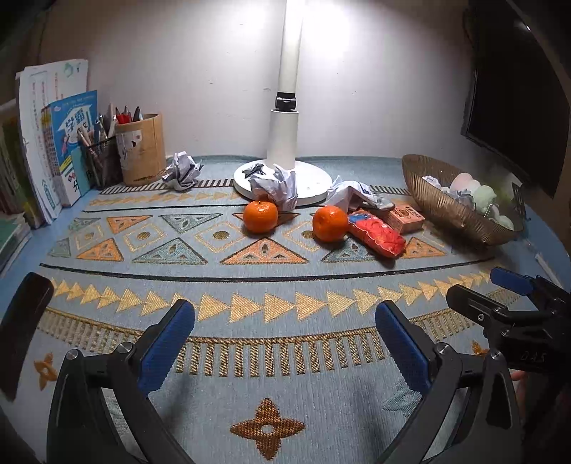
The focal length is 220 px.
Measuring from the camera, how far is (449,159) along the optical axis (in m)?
0.431

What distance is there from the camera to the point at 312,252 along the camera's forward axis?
0.229 meters

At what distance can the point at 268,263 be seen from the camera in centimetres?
21.1

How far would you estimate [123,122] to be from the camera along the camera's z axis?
0.261 meters

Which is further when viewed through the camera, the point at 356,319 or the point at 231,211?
the point at 231,211

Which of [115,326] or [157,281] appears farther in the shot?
[157,281]

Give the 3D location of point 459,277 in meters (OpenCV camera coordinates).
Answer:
(0.223, 0.050, 0.207)

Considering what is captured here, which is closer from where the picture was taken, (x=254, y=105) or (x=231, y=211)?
(x=231, y=211)

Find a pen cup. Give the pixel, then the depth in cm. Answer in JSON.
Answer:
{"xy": [141, 148], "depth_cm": 29.2}

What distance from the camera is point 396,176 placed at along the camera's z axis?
431 millimetres

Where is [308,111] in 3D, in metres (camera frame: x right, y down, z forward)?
(0.048, -0.242, 0.368)

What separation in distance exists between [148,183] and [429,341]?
429 mm

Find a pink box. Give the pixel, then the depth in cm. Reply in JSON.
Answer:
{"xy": [407, 216], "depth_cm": 27.0}

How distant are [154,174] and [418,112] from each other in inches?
22.24

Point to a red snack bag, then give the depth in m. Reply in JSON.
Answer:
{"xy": [378, 237], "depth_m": 0.226}

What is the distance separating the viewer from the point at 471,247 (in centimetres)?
25.8

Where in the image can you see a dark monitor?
(514,96)

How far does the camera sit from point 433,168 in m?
0.382

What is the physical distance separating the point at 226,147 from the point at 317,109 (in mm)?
193

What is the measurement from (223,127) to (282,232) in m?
0.265

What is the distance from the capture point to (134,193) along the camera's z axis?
309 millimetres
